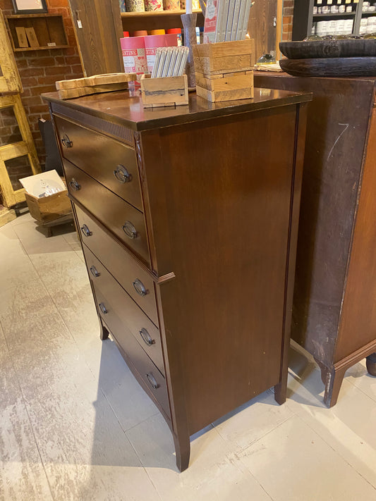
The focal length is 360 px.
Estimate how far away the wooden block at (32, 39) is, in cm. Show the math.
Edge pixels: (28, 27), (35, 48)
True size ~ 20.1 cm
Size in the image = sqrt((35 - 28)**2 + (48 - 27)**2) = 22 px
Depth = focal length * true size / size in the image = 360 * 20.1 / 22 = 328.9 cm
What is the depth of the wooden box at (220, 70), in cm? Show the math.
Edge pixels: (224, 41), (224, 102)
True size ~ 14.4 cm
Size in the image = 102 - 41 = 61 px
Depth = focal length * true size / size in the image = 360 * 14.4 / 61 = 85.0 cm
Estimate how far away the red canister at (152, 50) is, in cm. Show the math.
Edge pixels: (148, 35), (150, 73)
True size ~ 12.0 cm
Size in the image = sqrt((150 - 148)**2 + (73 - 35)**2) = 38 px
Depth = focal length * true size / size in the image = 360 * 12.0 / 38 = 113.7 cm
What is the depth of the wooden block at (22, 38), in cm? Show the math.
Edge pixels: (19, 26), (24, 48)
True size ~ 19.7 cm
Size in the image = sqrt((24 - 19)**2 + (48 - 26)**2) = 23 px
Depth = focal length * true size / size in the image = 360 * 19.7 / 23 = 308.3 cm
